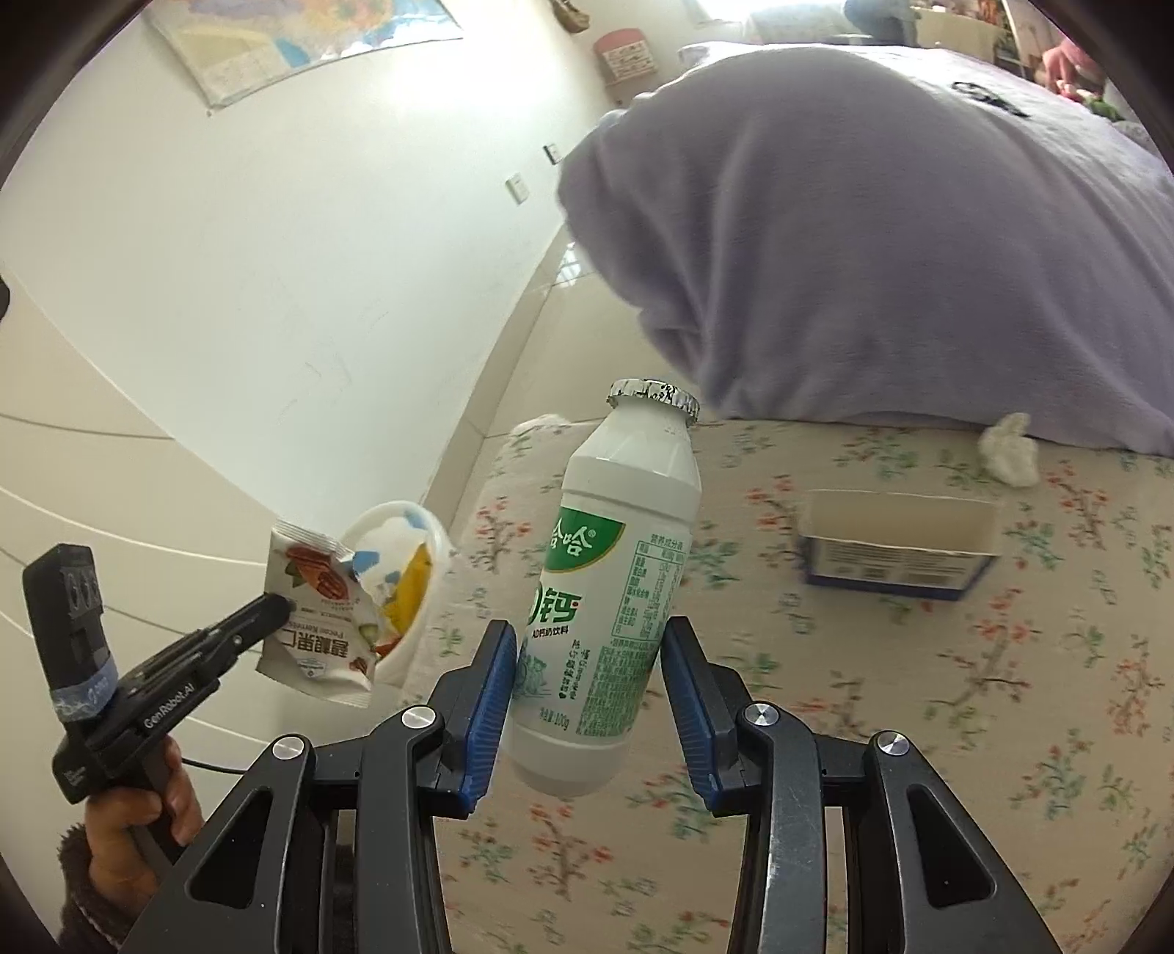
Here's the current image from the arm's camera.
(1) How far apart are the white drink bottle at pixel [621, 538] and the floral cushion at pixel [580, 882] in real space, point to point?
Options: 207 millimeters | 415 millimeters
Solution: 207 millimeters
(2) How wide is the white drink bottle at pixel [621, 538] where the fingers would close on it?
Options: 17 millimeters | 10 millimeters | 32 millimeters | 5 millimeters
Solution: 32 millimeters
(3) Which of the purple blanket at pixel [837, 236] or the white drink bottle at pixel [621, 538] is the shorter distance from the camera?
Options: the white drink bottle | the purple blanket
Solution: the white drink bottle
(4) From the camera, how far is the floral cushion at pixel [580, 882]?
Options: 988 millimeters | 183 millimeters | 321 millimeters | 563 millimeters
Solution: 183 millimeters
